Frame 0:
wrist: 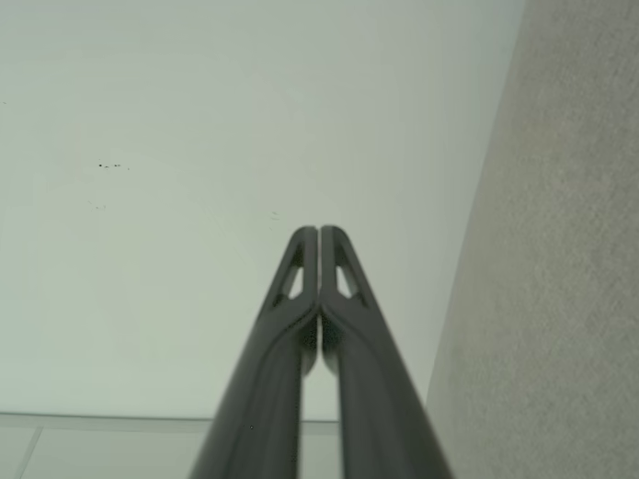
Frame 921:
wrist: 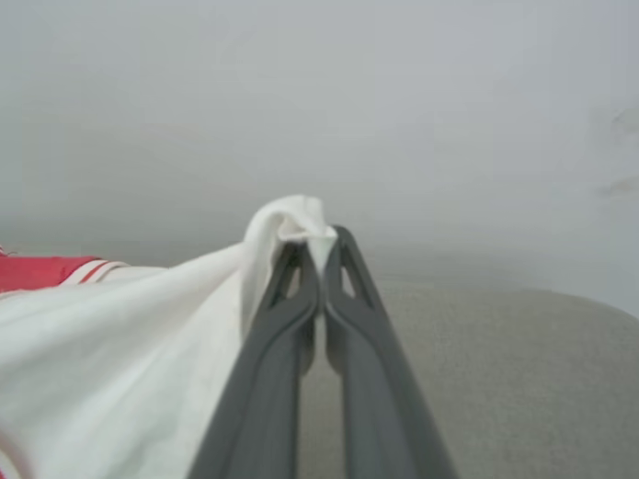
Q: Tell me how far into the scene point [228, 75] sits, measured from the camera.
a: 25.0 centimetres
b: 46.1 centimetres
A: b
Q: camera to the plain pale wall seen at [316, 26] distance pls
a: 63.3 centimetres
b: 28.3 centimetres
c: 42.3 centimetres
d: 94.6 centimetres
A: c
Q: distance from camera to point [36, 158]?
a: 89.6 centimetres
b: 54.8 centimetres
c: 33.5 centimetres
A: b
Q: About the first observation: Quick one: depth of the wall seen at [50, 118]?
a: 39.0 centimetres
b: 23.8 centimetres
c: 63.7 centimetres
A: c
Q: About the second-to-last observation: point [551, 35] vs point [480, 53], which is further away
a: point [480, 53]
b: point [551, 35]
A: a
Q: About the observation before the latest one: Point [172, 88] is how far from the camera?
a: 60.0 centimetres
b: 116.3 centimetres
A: a
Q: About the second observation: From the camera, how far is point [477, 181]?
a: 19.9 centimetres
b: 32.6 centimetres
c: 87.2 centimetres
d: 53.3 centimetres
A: d
